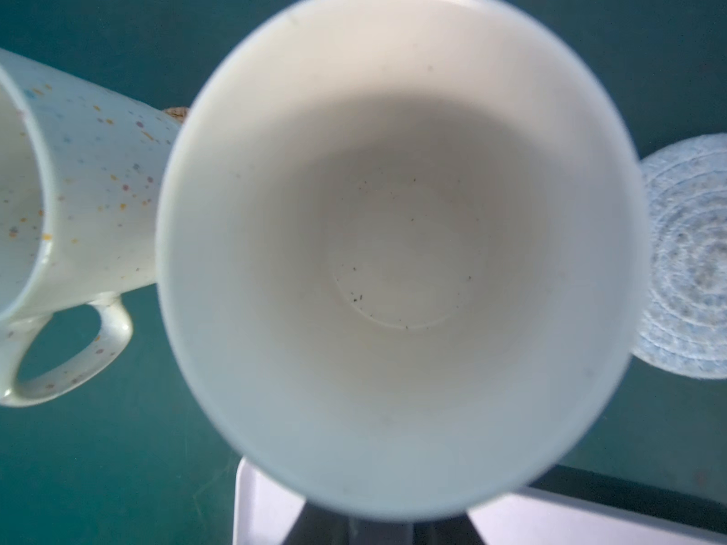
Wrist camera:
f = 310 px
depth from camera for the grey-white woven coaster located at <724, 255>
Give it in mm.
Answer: 141 millimetres
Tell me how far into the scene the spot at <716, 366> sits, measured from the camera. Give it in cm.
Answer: 15.1 centimetres
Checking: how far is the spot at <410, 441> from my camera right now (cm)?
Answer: 7.2 centimetres
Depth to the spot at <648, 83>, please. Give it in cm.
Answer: 13.9 centimetres
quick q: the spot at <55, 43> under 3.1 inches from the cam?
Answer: No
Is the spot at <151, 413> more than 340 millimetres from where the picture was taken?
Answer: No
